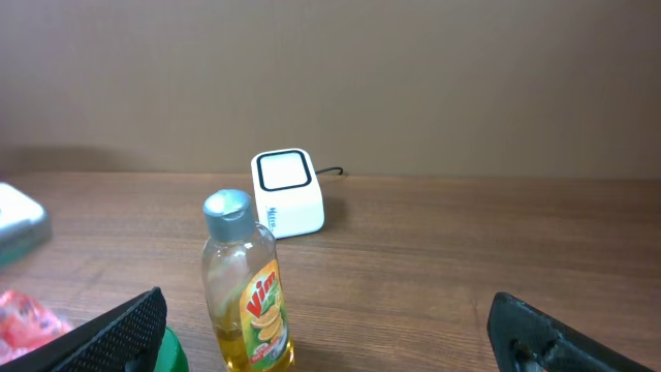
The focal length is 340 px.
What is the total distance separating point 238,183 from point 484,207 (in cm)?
43.4

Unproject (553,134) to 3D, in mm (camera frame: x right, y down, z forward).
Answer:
(368, -82, 542)

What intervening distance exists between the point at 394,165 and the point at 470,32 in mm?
246

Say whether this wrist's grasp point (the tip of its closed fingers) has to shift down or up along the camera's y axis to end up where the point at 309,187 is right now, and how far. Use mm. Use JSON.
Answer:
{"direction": "up", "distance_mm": 31}

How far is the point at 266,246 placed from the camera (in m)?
0.243

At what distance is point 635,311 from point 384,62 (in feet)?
1.439

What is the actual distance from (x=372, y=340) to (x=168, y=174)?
582mm

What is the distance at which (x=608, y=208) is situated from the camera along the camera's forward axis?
47.7 cm

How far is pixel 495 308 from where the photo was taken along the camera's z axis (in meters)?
0.091

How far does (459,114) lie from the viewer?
1.823ft

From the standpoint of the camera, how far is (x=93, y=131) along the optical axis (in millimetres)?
717

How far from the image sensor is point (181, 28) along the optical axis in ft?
1.910

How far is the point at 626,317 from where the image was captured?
308 mm

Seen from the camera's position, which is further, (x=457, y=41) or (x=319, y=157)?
(x=319, y=157)

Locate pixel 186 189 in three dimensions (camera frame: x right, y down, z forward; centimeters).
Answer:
(-26.8, 0.9, 63.7)

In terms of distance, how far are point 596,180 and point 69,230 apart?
0.863 m

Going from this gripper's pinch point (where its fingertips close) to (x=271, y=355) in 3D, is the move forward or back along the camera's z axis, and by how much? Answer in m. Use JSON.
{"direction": "forward", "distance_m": 0.165}

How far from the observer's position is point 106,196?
63.2cm

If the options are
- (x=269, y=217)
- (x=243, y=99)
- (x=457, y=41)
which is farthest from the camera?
(x=243, y=99)

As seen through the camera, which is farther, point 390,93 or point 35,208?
point 390,93

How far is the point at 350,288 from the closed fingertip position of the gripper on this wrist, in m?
0.285

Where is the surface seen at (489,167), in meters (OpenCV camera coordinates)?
(0.285, -0.030, 0.587)

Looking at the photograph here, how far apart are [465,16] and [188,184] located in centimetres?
56.2

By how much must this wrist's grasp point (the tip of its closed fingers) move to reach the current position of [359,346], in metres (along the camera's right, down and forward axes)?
(0.030, 0.110, 0.205)

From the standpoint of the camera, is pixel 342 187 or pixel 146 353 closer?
pixel 146 353

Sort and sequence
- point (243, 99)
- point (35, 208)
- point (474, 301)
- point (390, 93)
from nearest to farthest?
point (35, 208)
point (474, 301)
point (390, 93)
point (243, 99)

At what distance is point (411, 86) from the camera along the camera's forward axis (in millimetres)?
551
